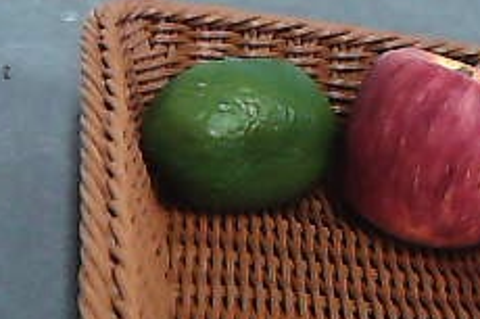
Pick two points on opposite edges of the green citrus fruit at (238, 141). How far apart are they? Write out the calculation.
Actual size ≈ 5.6 cm
Endpoints: (238, 59), (238, 209)
Size in pixels = 209 - 59 = 150 px
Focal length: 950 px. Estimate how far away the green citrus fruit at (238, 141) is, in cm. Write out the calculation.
Depth = focal length · actual size / size in pixels = 950 · 5.6 / 150 = 35.5 cm
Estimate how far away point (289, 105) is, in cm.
34.7
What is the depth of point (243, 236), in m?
0.358
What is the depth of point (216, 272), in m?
0.336
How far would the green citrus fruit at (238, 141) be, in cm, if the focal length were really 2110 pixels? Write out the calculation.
Depth = focal length · actual size / size in pixels = 2110 · 5.6 / 150 = 78.8 cm
